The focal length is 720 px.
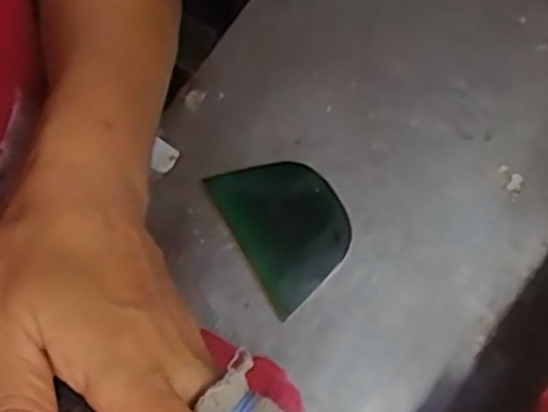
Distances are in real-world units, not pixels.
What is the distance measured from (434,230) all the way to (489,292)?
0.042m

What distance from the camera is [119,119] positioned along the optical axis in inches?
11.27

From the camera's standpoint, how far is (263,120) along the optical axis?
0.401 metres

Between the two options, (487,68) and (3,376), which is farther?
(487,68)

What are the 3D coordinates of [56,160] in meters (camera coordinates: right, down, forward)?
(-0.079, -0.017, 0.263)

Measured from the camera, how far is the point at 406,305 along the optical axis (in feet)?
1.211

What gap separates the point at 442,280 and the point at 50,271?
21.2cm

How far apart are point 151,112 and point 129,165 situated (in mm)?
34

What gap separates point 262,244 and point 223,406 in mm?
152

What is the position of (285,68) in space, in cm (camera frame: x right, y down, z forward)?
(0.7, -7.7, 41.1)

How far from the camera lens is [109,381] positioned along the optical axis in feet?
0.724

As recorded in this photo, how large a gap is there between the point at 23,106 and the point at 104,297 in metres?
0.136

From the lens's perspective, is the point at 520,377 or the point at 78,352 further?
the point at 520,377

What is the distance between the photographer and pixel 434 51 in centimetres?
41.4

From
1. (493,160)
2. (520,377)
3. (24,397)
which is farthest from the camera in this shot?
(493,160)

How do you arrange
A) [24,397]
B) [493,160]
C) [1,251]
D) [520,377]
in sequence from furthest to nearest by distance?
[493,160], [520,377], [1,251], [24,397]

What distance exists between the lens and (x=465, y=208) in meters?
0.384

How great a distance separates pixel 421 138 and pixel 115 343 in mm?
229

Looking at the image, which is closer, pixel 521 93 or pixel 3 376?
pixel 3 376

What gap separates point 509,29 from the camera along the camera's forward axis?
0.420 metres

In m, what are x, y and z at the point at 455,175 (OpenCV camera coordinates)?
(0.098, -0.016, 0.390)

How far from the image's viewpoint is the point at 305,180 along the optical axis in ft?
1.247

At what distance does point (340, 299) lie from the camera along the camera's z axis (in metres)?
0.371
